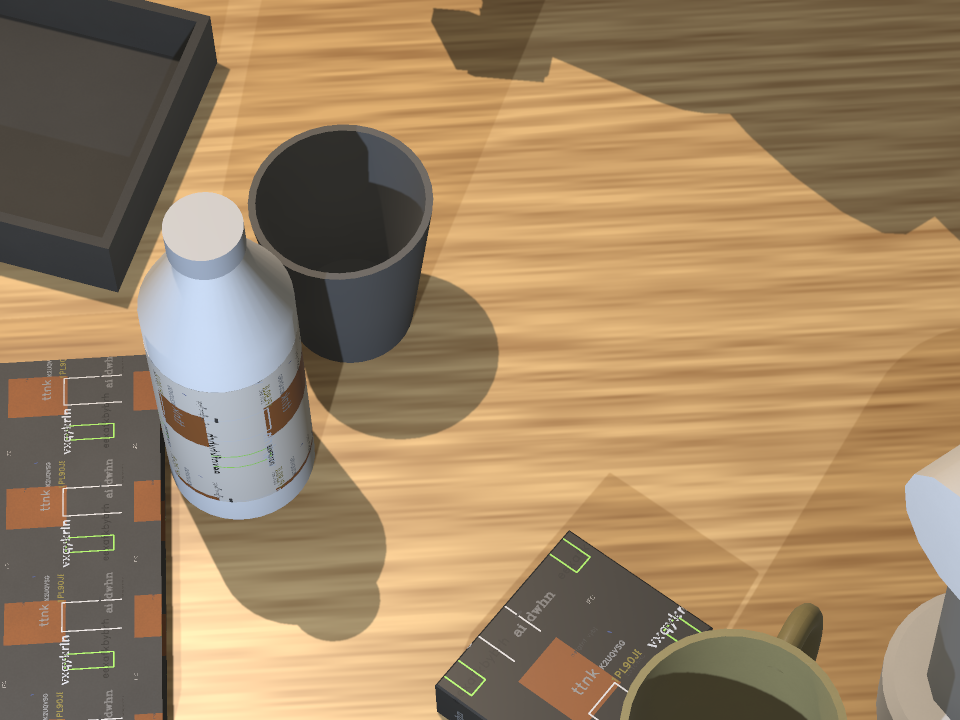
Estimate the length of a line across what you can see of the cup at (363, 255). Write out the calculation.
Actual span ~ 9.9 cm
Edge pixels: (308, 130), (400, 339)
Span in pixels = sqrt((400 - 308)**2 + (339 - 130)**2) = 228 px
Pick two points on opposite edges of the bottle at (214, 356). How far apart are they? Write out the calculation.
Actual span ~ 5.9 cm
Edge pixels: (149, 370), (300, 340)
Span in pixels = sqrt((300 - 149)**2 + (370 - 340)**2) = 154 px
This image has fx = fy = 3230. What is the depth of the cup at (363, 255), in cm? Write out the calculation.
Distance = focal length * actual span / span in pixels = 3230 * 9.9 / 228 = 140.2 cm
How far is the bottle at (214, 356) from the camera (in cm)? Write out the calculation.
Distance = focal length * actual span / span in pixels = 3230 * 5.9 / 154 = 123.7 cm
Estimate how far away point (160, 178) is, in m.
1.389
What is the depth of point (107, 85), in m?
1.422
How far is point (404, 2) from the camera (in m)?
1.445
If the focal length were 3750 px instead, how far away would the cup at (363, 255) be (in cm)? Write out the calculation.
Distance = focal length * actual span / span in pixels = 3750 * 9.9 / 228 = 162.8 cm
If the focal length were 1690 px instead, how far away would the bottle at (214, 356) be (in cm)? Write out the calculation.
Distance = focal length * actual span / span in pixels = 1690 * 5.9 / 154 = 64.7 cm
